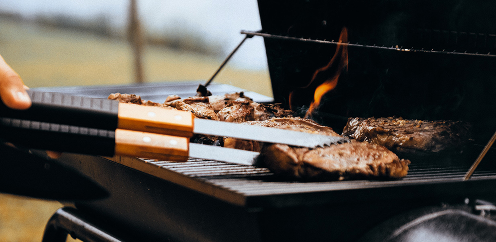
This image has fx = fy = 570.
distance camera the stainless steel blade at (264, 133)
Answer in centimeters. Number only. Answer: 59.5
